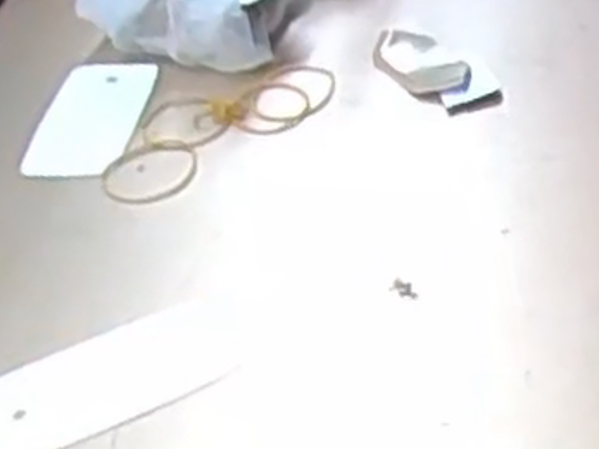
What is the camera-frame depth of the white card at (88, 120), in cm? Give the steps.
Opposite edges: (20, 173), (158, 67)
True size across the view ≈ 9.3 cm
Size in pixels = √((158 − 20)² + (173 − 67)²) = 174 px
Focal length ≈ 1190 px
Distance from the camera = focal length × true size ÷ size in pixels = 1190 × 9.3 ÷ 174 = 63.6 cm
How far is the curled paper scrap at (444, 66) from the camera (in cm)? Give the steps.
Opposite edges: (377, 38), (501, 99)
True size across the view ≈ 7.4 cm
Size in pixels = √((501 − 377)² + (99 − 38)²) = 138 px
Distance from the camera = focal length × true size ÷ size in pixels = 1190 × 7.4 ÷ 138 = 63.8 cm
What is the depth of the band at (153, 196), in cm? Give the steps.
Opposite edges: (100, 186), (198, 161)
True size across the view ≈ 5.1 cm
Size in pixels = √((198 − 100)² + (186 − 161)²) = 101 px
Distance from the camera = focal length × true size ÷ size in pixels = 1190 × 5.1 ÷ 101 = 60.1 cm
